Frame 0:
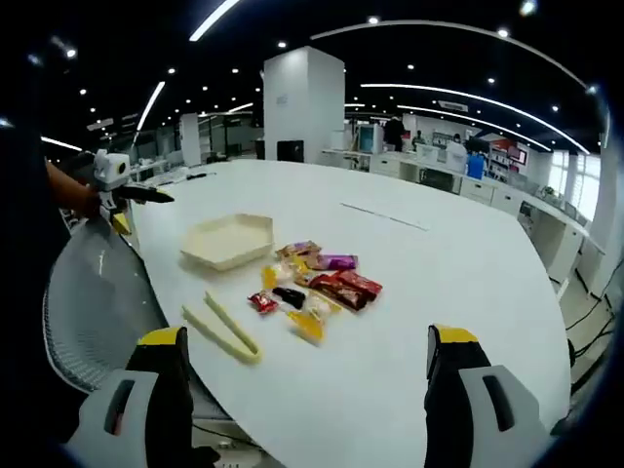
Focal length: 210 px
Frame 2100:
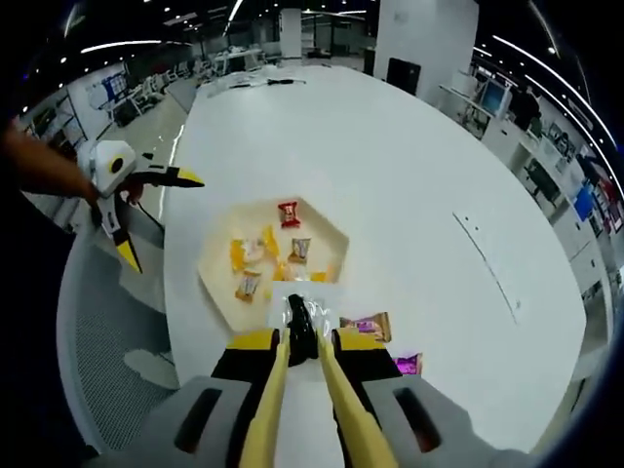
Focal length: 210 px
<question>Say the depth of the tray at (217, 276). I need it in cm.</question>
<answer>28.4 centimeters</answer>
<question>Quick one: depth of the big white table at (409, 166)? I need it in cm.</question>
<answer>45.1 centimeters</answer>
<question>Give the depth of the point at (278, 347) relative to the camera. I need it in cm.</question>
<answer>8.4 centimeters</answer>
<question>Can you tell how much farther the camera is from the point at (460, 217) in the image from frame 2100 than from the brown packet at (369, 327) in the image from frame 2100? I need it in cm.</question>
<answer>12.7 centimeters</answer>
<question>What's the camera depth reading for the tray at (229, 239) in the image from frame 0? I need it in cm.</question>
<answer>44.7 centimeters</answer>
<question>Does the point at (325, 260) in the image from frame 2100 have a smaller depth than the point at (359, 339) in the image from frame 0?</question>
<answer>no</answer>
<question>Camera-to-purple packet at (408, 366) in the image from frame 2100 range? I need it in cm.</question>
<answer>20.3 centimeters</answer>
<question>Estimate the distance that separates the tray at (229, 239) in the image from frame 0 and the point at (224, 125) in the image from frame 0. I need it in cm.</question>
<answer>626.8 centimeters</answer>
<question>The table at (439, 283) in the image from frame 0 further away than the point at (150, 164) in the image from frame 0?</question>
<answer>no</answer>
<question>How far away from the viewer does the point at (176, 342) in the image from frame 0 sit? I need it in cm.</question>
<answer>7.3 centimeters</answer>
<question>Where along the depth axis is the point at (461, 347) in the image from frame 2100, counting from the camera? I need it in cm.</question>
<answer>21.9 centimeters</answer>
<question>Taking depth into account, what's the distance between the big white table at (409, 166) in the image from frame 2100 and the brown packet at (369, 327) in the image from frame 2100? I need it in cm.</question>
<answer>40.6 centimeters</answer>
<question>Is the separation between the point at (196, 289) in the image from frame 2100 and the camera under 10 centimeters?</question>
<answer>no</answer>
